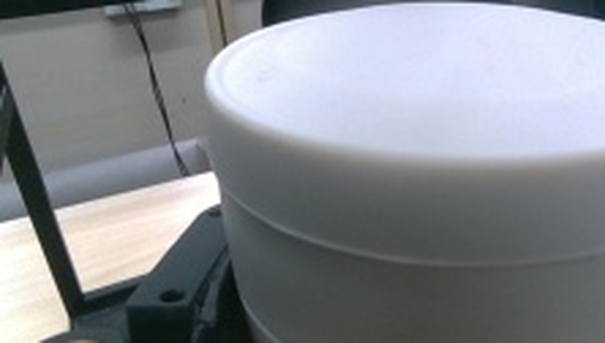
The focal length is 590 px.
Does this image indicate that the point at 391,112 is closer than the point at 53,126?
Yes

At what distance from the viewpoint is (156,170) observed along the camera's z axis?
1.703 meters

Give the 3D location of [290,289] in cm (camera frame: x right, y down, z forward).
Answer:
(-0.1, 1.3, 6.4)

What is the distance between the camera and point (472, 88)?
63 millimetres

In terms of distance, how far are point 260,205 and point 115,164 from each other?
178.1cm

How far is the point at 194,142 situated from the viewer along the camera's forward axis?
1830mm

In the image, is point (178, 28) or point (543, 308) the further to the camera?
point (178, 28)

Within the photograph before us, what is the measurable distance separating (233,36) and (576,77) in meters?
1.804

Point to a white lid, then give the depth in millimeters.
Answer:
(459, 210), 51 millimeters

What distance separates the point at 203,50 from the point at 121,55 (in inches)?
8.83

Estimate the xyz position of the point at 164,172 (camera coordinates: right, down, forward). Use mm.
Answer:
(-371, 6, 1685)

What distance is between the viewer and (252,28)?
6.018 feet

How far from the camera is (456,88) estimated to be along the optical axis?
0.064 meters

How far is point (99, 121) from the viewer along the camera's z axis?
5.761 feet

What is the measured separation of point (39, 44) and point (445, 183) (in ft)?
5.793

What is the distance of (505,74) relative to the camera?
0.217 ft

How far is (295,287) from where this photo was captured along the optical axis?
0.063 m

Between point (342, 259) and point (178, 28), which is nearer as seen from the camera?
point (342, 259)
